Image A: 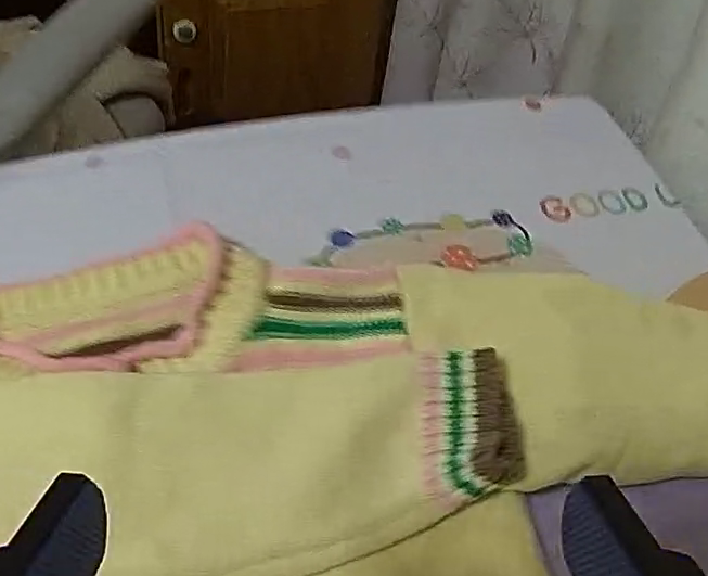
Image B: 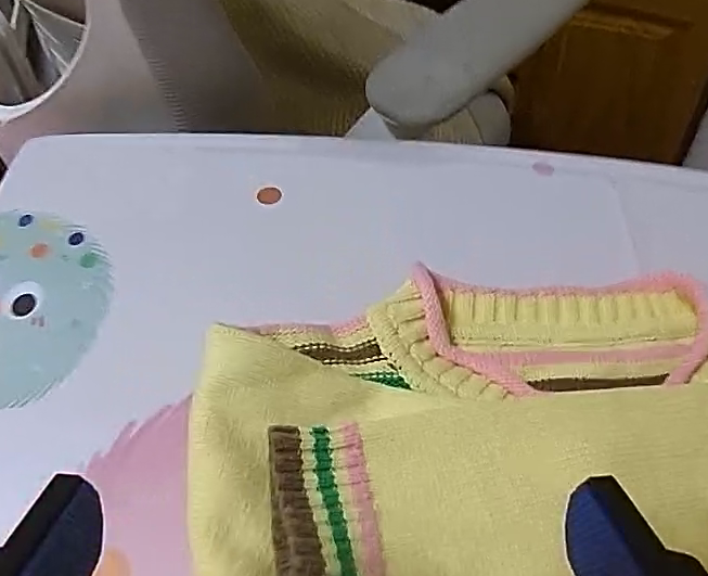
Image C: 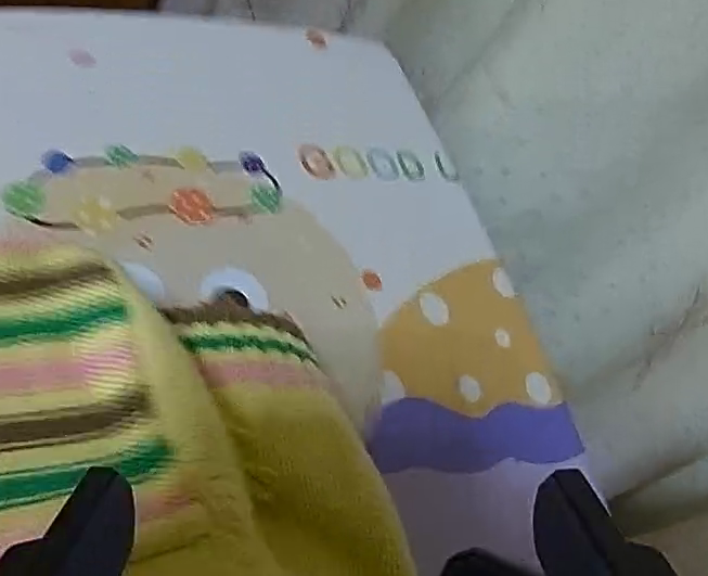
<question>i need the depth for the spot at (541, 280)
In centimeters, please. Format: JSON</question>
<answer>{"value_cm": 46.5}</answer>
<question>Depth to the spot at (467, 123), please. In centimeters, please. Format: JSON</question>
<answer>{"value_cm": 43.2}</answer>
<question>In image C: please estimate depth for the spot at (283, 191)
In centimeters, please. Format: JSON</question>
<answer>{"value_cm": 32.9}</answer>
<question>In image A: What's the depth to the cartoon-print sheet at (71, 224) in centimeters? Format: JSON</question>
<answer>{"value_cm": 34.5}</answer>
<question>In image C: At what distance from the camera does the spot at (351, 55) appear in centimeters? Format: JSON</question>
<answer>{"value_cm": 41.9}</answer>
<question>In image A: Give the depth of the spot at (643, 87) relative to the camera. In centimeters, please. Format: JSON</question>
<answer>{"value_cm": 55.2}</answer>
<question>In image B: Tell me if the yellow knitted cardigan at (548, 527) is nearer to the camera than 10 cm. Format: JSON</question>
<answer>{"value": false}</answer>
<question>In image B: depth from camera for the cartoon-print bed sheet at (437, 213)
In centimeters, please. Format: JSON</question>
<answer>{"value_cm": 33.5}</answer>
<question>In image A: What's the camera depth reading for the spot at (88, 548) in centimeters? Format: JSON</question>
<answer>{"value_cm": 9.7}</answer>
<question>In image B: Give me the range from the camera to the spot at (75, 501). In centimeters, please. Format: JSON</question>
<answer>{"value_cm": 9.7}</answer>
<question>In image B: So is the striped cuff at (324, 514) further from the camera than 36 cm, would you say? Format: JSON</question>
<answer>{"value": false}</answer>
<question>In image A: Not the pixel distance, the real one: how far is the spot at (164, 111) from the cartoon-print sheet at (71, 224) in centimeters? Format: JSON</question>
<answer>{"value_cm": 48.6}</answer>
